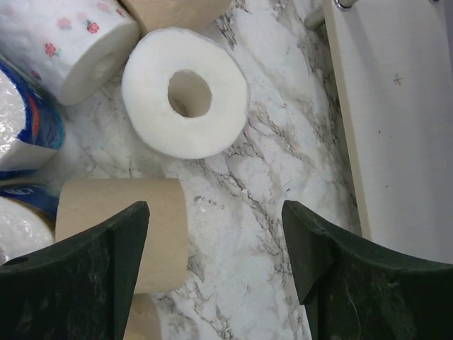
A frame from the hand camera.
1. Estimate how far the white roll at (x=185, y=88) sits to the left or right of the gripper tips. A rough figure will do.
left 1 inch
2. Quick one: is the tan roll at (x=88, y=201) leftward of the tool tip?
yes
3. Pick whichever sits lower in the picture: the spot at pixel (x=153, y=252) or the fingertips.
the spot at pixel (x=153, y=252)
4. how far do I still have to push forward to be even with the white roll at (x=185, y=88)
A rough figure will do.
approx. 5 inches
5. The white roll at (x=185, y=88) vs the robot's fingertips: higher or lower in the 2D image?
higher
